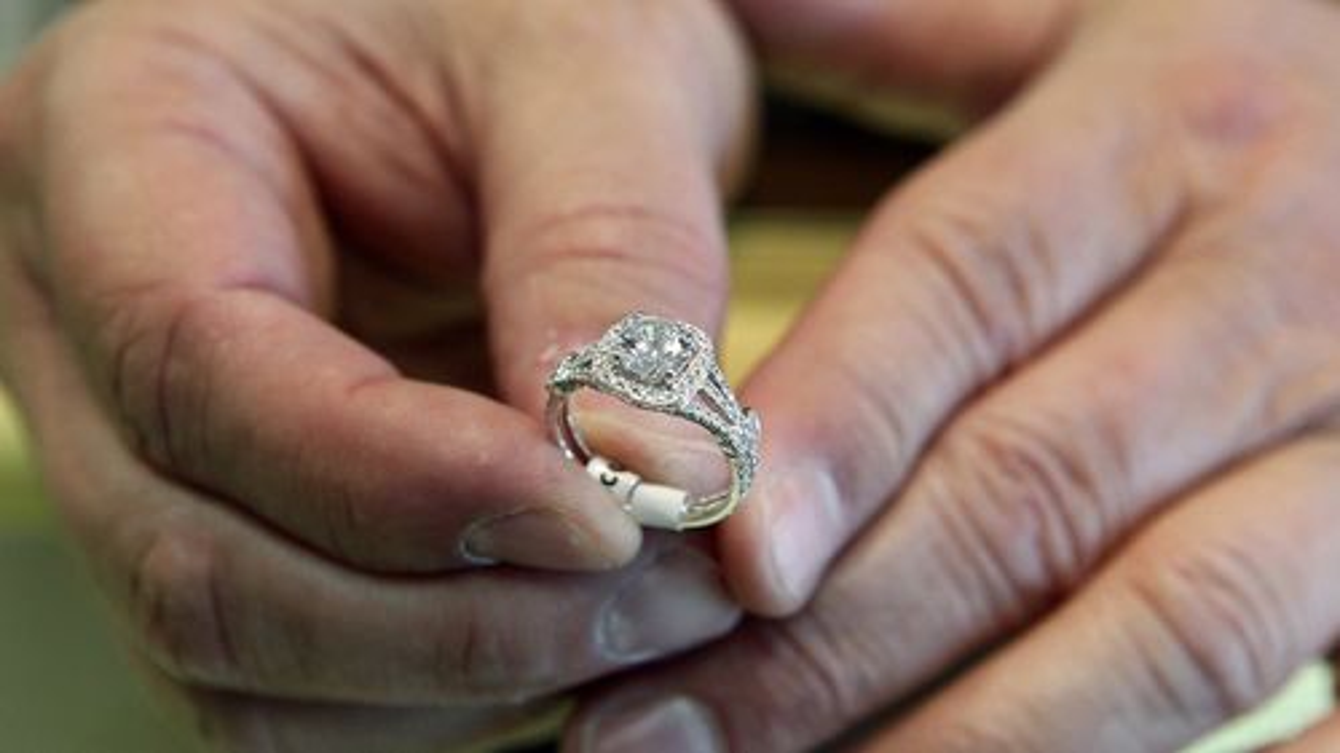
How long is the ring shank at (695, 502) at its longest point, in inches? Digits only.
0.7
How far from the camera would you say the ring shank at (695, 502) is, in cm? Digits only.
22.1
